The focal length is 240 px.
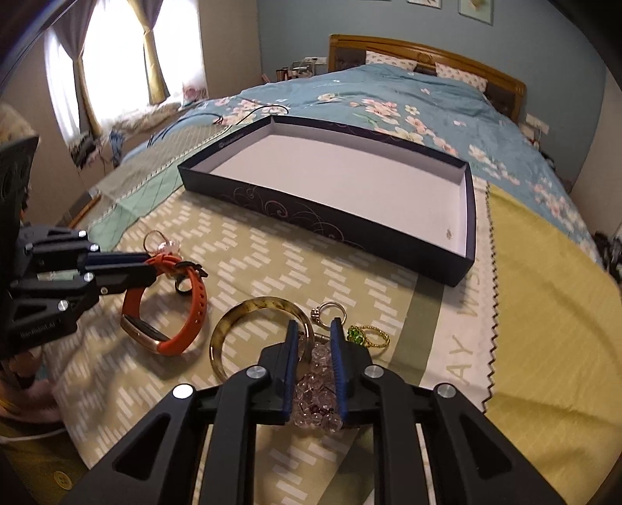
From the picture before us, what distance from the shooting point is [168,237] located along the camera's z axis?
0.195 m

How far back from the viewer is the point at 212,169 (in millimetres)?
268

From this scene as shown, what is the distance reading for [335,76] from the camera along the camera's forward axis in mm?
1229

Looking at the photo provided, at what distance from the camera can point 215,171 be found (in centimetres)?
26.6

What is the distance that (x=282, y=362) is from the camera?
8.7 centimetres

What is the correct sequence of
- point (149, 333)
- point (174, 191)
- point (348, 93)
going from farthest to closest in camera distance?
point (348, 93) > point (174, 191) > point (149, 333)

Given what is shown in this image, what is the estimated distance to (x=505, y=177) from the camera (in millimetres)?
478

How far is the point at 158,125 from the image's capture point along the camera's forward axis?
1.496 metres

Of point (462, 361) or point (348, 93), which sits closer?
point (462, 361)

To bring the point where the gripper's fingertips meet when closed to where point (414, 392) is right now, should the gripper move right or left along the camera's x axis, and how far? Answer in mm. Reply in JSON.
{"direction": "right", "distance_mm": 36}

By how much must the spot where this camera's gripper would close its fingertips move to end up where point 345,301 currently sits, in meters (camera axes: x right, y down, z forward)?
(0.021, -0.015, 0.026)

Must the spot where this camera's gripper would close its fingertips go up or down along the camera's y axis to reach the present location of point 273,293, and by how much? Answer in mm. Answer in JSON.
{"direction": "up", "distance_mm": 20}

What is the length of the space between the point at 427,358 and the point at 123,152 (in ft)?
7.530

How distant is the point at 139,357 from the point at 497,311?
0.267 m

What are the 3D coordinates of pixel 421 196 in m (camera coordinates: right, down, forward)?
(0.117, -0.077, 0.228)

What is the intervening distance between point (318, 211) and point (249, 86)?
293.8 cm

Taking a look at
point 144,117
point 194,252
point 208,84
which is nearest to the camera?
point 194,252

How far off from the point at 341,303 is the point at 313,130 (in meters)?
0.272

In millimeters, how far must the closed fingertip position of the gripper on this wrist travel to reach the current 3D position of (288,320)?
24

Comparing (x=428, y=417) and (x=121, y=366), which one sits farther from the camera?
(x=121, y=366)

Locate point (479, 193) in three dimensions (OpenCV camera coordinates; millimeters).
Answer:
(213, -97, 239)

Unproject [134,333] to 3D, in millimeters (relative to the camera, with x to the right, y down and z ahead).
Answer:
(-111, 40, 114)

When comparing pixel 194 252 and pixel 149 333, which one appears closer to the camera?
pixel 149 333

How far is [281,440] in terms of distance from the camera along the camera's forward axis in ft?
0.334

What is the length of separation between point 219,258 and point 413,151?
262mm

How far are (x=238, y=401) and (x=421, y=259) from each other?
145 millimetres

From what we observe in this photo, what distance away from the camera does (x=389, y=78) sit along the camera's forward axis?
1249 millimetres
